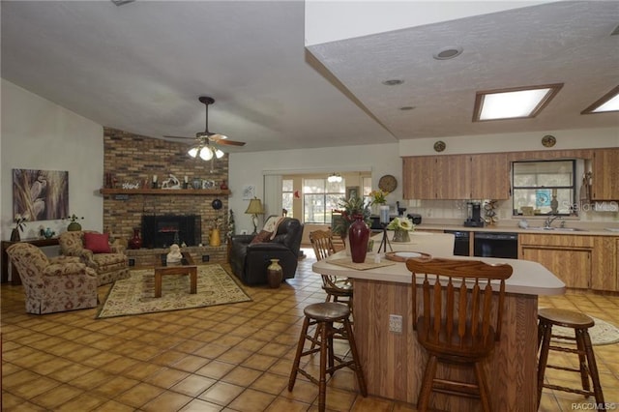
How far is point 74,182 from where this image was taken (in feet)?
20.6

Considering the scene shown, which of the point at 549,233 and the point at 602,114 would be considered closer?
the point at 602,114

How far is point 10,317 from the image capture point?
12.7 feet

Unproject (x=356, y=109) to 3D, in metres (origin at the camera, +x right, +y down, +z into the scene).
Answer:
(0.69, -1.42, 5.00)

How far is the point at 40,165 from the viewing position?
18.6 feet

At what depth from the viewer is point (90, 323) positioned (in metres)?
3.70

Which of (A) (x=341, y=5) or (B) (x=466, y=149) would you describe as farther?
(B) (x=466, y=149)

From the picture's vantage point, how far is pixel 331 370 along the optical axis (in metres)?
2.29

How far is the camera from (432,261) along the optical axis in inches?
71.1

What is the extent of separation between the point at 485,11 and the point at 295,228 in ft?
13.7

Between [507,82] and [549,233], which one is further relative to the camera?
[549,233]

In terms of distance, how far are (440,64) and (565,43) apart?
2.38 ft

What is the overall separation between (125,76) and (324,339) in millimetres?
4252

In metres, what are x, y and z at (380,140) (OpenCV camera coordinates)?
(1.36, -1.25, 6.52)

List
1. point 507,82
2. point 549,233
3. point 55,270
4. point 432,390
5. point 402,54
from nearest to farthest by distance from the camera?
point 432,390, point 402,54, point 507,82, point 55,270, point 549,233

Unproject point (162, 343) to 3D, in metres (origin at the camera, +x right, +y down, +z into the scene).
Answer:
(-1.39, 1.30, 3.20)

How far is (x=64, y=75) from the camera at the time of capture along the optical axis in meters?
4.71

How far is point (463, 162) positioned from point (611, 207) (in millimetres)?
2161

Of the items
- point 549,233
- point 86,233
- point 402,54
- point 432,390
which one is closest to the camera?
point 432,390

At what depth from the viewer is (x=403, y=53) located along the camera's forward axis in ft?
7.40

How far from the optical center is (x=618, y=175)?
15.9 ft

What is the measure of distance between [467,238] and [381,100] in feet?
9.73

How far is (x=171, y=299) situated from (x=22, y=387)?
6.87ft
